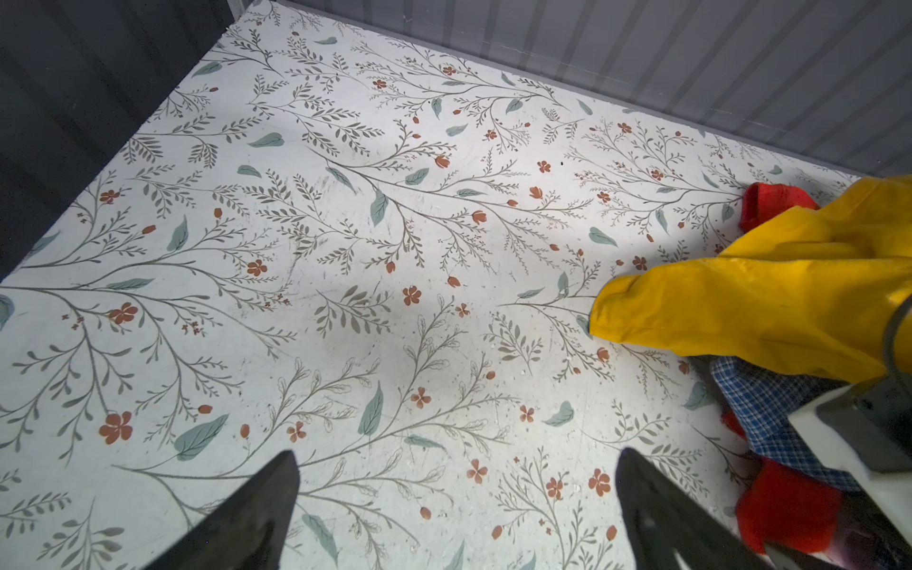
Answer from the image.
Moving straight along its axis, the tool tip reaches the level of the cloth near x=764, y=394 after 105 mm.
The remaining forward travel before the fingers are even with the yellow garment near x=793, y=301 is 143 mm.
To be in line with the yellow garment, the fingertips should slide 254 mm right.
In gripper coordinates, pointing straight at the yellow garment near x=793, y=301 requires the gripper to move down.
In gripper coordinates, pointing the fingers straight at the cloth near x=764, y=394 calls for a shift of 220 mm right and 78 mm down.
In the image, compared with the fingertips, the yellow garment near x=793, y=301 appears higher.
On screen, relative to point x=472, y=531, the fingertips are higher.
